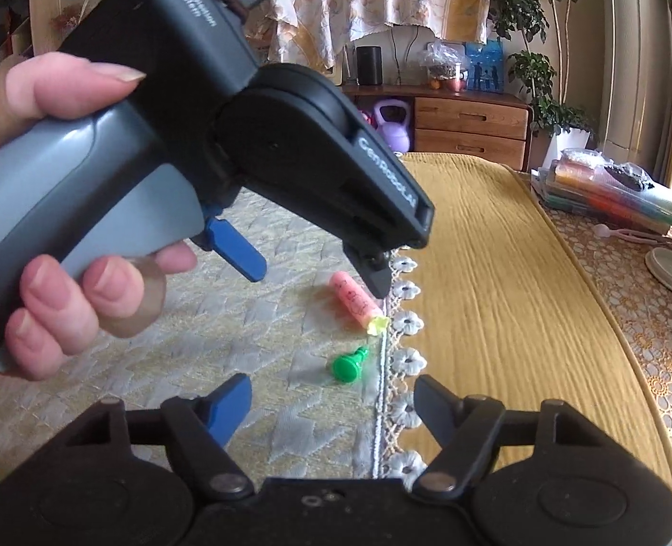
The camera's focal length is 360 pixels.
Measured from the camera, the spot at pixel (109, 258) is 0.089 m away.
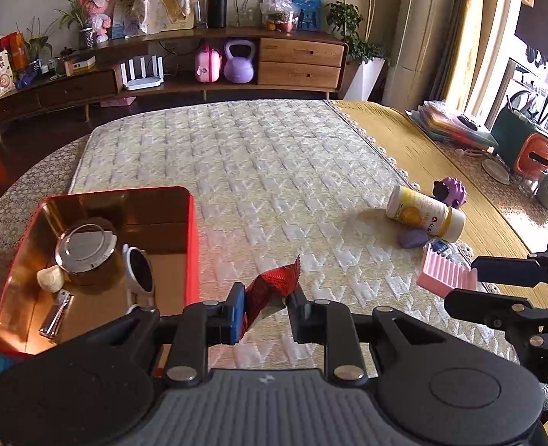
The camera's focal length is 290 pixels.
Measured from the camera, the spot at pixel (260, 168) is 0.416 m away.
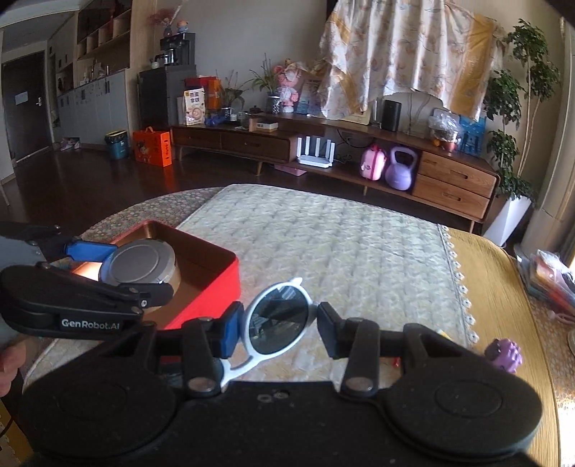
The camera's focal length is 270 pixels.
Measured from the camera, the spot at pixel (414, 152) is 1.401 m away.
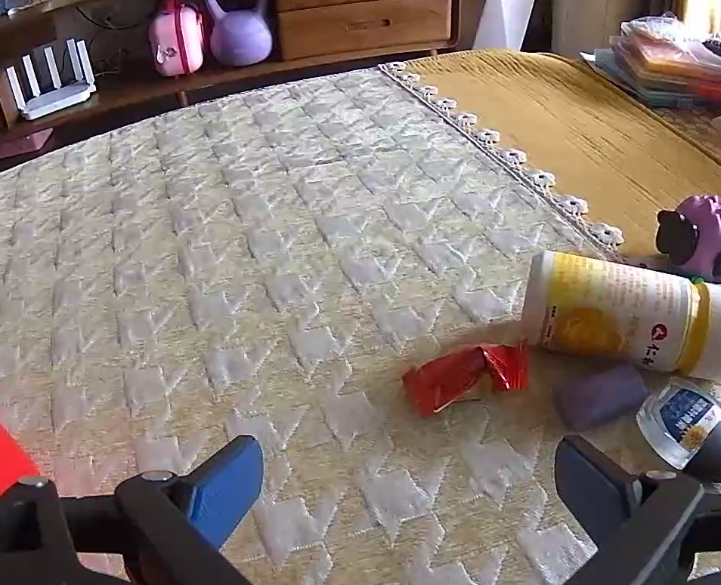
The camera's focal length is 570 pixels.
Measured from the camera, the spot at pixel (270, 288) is 0.309 m away.
